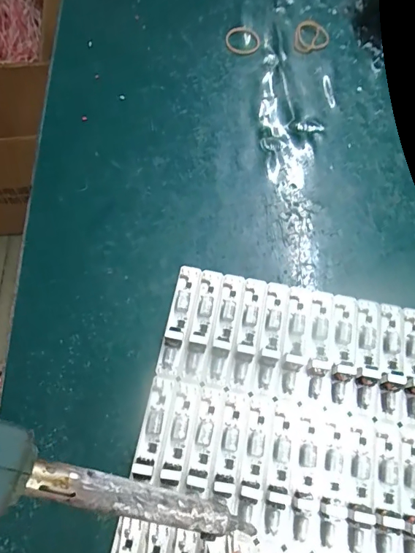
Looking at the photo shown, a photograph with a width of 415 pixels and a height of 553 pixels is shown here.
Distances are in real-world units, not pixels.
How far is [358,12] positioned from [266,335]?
1.060 feet

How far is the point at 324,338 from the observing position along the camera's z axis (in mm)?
264

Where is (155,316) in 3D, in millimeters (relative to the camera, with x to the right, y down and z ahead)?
(-33, 26, 272)

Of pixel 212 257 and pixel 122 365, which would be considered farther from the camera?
pixel 212 257

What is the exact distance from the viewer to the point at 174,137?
332 millimetres

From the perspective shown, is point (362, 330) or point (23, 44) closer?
point (362, 330)

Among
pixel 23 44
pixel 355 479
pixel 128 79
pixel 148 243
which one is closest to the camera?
pixel 355 479

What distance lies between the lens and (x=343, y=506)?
23.0 centimetres

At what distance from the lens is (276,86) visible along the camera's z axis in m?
0.35

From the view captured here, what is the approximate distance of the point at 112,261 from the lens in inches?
11.39

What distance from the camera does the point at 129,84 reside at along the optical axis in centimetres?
34.7

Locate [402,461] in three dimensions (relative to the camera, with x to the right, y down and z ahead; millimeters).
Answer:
(112, 106, 240)

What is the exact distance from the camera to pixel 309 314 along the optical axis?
272 millimetres

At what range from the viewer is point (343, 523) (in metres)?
0.23

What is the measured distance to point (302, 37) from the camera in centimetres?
36.9

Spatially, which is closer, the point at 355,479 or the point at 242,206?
the point at 355,479

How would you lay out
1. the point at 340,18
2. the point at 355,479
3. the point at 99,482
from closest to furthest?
the point at 99,482 < the point at 355,479 < the point at 340,18

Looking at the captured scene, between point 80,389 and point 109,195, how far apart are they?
0.14m

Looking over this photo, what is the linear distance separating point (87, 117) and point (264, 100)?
0.469ft

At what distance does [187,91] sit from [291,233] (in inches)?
6.07

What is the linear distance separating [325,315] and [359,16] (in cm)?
29.4

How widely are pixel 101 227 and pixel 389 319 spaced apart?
206 mm

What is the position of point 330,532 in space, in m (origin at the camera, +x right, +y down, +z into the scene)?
(0.066, 0.137, 0.223)
